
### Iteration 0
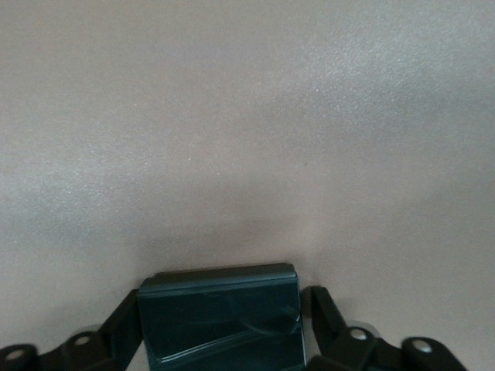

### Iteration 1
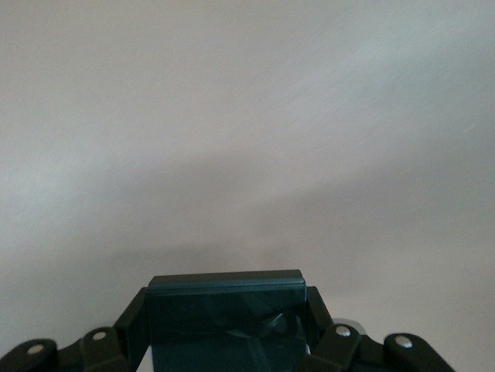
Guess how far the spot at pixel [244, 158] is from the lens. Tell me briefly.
Roughly 235 mm.
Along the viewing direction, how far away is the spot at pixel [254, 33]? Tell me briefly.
Depth: 219 mm.
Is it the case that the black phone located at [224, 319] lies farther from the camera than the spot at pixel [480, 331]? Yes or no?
no
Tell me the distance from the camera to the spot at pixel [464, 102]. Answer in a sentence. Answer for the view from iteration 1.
It's about 227 mm away.
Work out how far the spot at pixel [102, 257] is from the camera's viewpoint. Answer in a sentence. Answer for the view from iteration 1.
That's 249 mm.
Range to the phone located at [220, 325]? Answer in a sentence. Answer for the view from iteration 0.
Its depth is about 128 mm.
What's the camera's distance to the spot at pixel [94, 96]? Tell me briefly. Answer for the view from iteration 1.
227 mm from the camera.
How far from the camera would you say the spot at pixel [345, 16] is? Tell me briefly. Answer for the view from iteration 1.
Around 217 mm.
